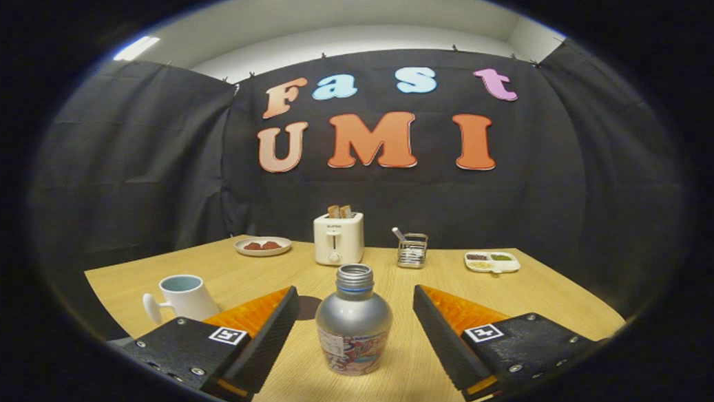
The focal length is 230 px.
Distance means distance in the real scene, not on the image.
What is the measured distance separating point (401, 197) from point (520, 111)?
0.710 metres

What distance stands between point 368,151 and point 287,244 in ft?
1.706

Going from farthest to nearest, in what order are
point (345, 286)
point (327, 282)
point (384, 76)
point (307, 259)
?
point (384, 76) > point (307, 259) > point (327, 282) > point (345, 286)

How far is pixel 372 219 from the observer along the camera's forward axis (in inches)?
35.07

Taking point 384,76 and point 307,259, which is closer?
point 307,259

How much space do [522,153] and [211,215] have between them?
1435 mm

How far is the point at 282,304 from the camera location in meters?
0.111

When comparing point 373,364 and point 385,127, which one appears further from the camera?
point 385,127

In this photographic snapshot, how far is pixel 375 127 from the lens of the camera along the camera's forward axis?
86.5cm

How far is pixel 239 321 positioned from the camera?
0.282 feet

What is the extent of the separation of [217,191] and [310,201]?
0.499 metres

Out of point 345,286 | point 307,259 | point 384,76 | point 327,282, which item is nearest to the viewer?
point 345,286

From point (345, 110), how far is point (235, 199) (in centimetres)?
71.6

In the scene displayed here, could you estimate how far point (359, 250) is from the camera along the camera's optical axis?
632mm

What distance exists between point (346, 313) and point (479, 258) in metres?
0.560

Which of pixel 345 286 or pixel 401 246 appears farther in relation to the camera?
pixel 401 246

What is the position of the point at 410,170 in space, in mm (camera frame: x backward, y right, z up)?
(-842, 206, 136)

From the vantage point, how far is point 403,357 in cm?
21.6

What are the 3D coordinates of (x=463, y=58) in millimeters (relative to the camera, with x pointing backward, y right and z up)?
(-747, 493, 760)

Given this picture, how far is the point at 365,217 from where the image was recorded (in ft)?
2.939

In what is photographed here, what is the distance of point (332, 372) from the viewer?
0.612ft

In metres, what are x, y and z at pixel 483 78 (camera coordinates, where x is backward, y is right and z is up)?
(-0.736, 0.559, 0.627)

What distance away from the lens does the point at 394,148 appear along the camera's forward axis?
85.3 cm
